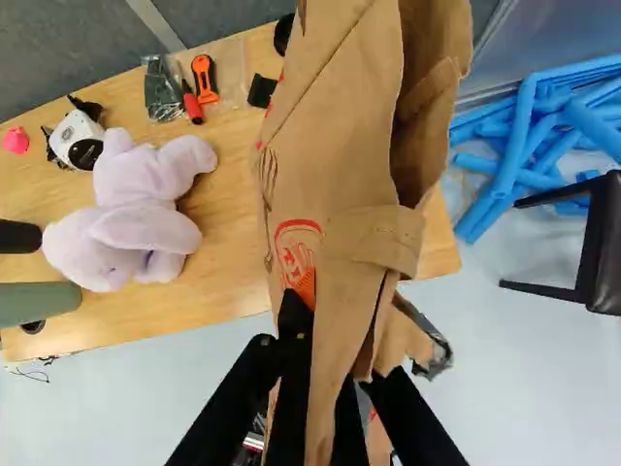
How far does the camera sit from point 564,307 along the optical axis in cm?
103.0

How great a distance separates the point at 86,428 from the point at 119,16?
1.908 meters

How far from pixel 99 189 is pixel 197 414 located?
1.282 m

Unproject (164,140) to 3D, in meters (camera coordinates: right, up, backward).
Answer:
(-0.337, 0.223, -0.499)

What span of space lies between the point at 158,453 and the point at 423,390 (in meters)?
1.395

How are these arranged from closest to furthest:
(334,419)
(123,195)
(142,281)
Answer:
(334,419), (123,195), (142,281)

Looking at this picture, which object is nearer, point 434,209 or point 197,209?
point 434,209

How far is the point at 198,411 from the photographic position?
1171mm

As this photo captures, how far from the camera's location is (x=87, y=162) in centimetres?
47.4

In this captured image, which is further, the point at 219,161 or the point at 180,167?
the point at 219,161

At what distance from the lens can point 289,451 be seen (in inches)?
3.08

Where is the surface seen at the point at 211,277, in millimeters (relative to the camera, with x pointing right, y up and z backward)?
(-221, -70, -472)

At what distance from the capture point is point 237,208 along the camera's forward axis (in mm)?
475

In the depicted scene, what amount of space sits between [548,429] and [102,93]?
2.022 meters

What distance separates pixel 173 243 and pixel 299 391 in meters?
0.358

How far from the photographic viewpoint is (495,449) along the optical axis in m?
1.027

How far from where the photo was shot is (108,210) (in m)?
0.335

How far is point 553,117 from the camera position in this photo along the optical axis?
0.895 meters

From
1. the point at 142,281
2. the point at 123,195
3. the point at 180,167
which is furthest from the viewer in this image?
the point at 142,281

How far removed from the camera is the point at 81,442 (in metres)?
1.225

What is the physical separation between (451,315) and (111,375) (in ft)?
5.896

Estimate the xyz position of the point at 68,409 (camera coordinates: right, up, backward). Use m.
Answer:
(-1.424, -0.942, -1.246)

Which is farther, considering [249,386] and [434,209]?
[434,209]
